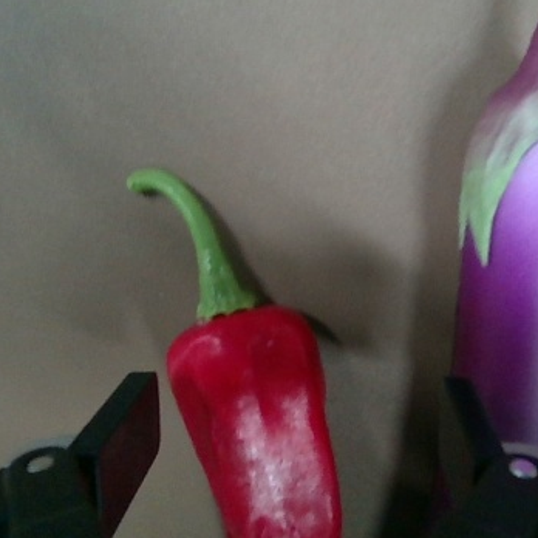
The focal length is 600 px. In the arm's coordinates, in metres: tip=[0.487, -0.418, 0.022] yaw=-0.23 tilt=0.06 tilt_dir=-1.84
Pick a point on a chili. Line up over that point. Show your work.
Chili: at (255, 438)
Where the gripper would land: (299, 424)
Gap right in the image ≈ -0.011 m
Gap up in the image ≈ 0.000 m
Image right, in the arm's axes = (cos(yaw), sin(yaw)) = (cos(-0.23), sin(-0.23)) = (0.974, -0.228)
Image up, in the arm's axes = (-sin(yaw), cos(yaw)) = (0.228, 0.974)
Move = gap right * image right + gap up * image up = -0.011 * (0.974, -0.228) + 0.000 * (0.228, 0.974) = (-0.011, 0.003) m
Goal = tip + move = (0.487, -0.418) + (-0.011, 0.003) = (0.476, -0.415) m
Distance to move = sqrt((-0.011)^2 + 0.003^2) = 0.011 m
Already lined up (within 0.02 m)? 0.011 < 0.02, so yes
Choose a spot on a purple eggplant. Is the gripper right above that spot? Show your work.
Purple eggplant: at (534, 285)
Where the gripper would land: (299, 424)
Gap right in the image ≈ 0.058 m
Gap up in the image ≈ 0.042 m
Image right, in the arm's axes = (cos(yaw), sin(yaw)) = (cos(-0.23), sin(-0.23)) = (0.974, -0.228)
Image up, in the arm's axes = (-sin(yaw), cos(yaw)) = (0.228, 0.974)
Move = gap right * image right + gap up * image up = 0.058 * (0.974, -0.228) + 0.042 * (0.228, 0.974) = (0.066, 0.028) m
Goal = tip + move = (0.487, -0.418) + (0.066, 0.028) = (0.553, -0.390) m
Distance to move = sqrt(0.066^2 + 0.028^2) = 0.072 m
Lined up (within 0.02 m)? 0.072 >= 0.02, so no
